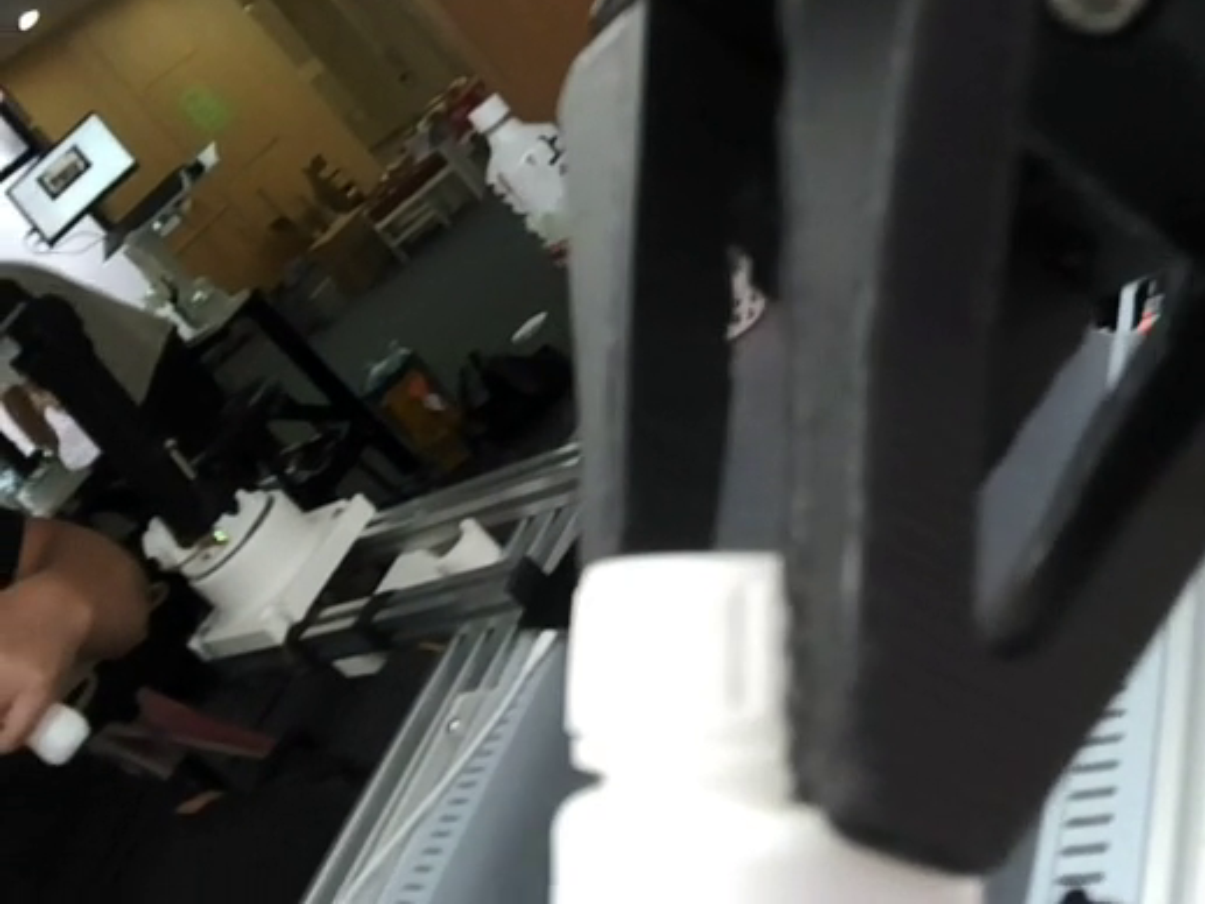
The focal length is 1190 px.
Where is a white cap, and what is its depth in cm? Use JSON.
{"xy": [681, 634], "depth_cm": 7.8}
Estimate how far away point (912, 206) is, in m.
0.072
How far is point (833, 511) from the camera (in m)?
0.073
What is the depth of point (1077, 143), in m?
0.090
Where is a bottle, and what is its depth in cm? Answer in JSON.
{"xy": [691, 821], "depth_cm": 7.3}
